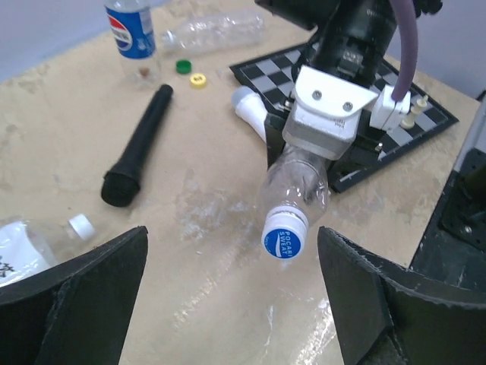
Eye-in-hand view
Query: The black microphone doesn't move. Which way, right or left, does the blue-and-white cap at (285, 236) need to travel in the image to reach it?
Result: Left.
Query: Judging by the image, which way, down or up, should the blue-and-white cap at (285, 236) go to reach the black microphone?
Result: Up.
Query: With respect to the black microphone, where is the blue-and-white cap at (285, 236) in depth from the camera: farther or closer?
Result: Closer.
